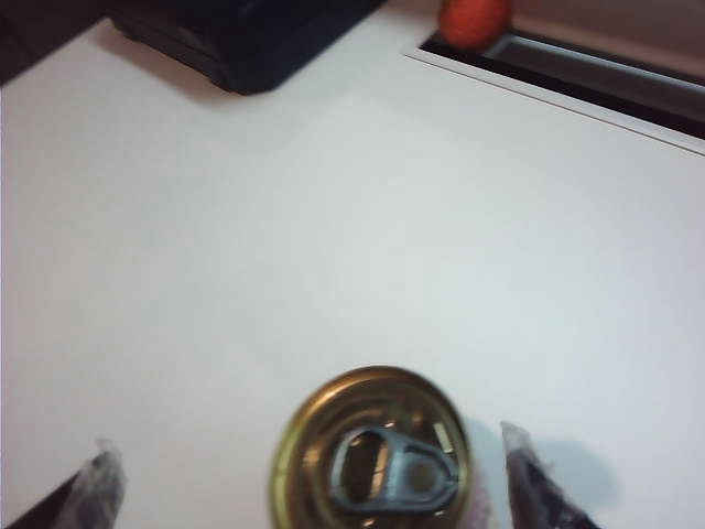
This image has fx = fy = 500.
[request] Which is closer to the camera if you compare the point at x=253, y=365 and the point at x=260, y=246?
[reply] point at x=253, y=365
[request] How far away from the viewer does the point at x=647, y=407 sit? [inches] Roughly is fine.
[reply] 11
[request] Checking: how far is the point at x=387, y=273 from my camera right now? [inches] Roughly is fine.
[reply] 15
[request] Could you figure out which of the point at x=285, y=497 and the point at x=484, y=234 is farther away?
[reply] point at x=484, y=234
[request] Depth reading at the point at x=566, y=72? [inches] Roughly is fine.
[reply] 18
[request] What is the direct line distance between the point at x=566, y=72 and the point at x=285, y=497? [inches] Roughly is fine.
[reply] 18
